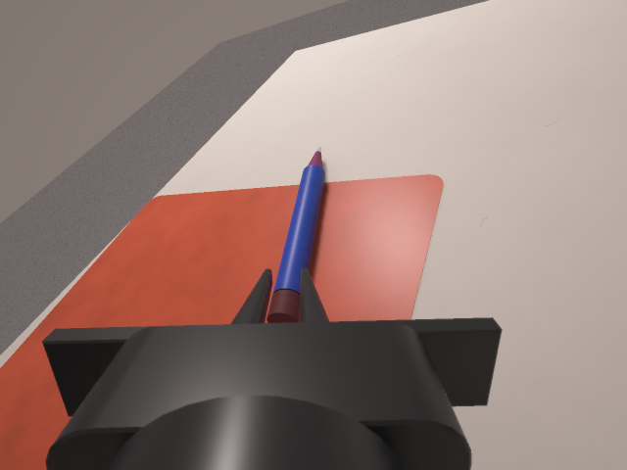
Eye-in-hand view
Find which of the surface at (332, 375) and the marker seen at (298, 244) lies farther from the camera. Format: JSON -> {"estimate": "marker seen at (298, 244)"}
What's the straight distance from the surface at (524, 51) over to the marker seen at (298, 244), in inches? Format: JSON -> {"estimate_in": 8.9}
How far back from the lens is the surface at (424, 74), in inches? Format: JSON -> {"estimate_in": 12.3}
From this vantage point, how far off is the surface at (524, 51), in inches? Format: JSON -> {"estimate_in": 10.9}
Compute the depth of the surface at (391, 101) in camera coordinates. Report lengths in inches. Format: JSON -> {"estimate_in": 12.0}
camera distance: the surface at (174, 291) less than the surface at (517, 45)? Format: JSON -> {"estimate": true}
